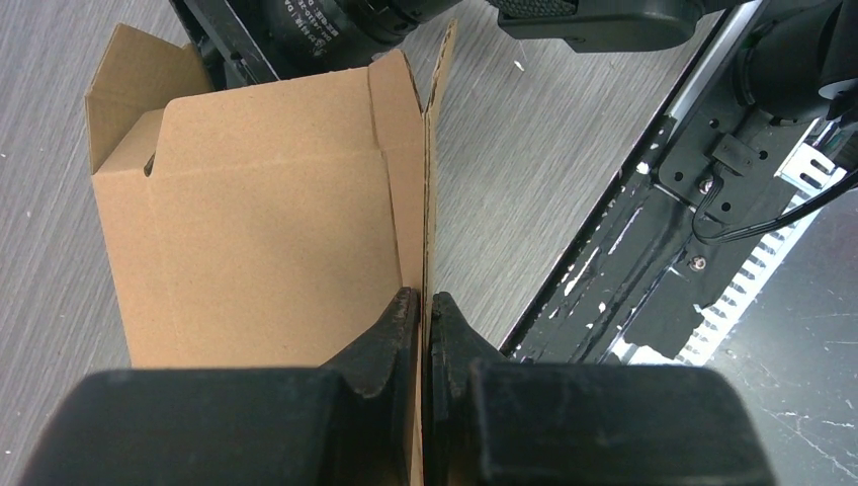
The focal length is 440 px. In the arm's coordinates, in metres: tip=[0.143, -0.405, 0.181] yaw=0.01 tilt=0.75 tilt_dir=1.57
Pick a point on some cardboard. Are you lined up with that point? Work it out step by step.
Cardboard: pixel (263, 182)
Where the gripper would land if lowered vertically: (423, 241)
Error right in the image ≈ -0.059 m
Error up in the image ≈ 0.040 m
Image right, in the arm's axes = (cos(yaw), sin(yaw)) = (cos(0.01), sin(0.01)) = (1.000, 0.010)
Image up, in the arm's axes = (-sin(yaw), cos(yaw)) = (-0.010, 1.000)
Move = error right * image right + error up * image up = -0.059 * (1.000, 0.010) + 0.040 * (-0.010, 1.000) = (-0.059, 0.039) m
Target = tip + move = (0.143, -0.405) + (-0.059, 0.039) = (0.084, -0.366) m
Distance to move = sqrt((-0.059)^2 + 0.039^2) = 0.071 m
Lined up (within 0.02 m)? 0.071 >= 0.02, so no
